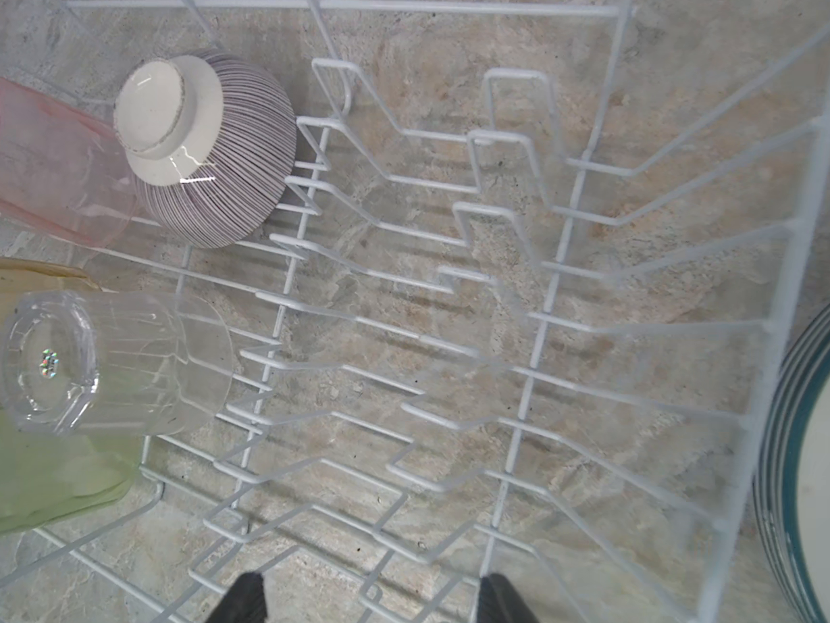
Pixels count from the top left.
**Question:** To spot the pink translucent tumbler near the beginning of an edge-to-edge sweep of the photo, should the sweep begin at the right or left edge?
**Answer:** Left.

**Question:** Which half of the frame is the better place to drop a tool that must not touch the pink translucent tumbler, left or right?
**Answer:** Right.

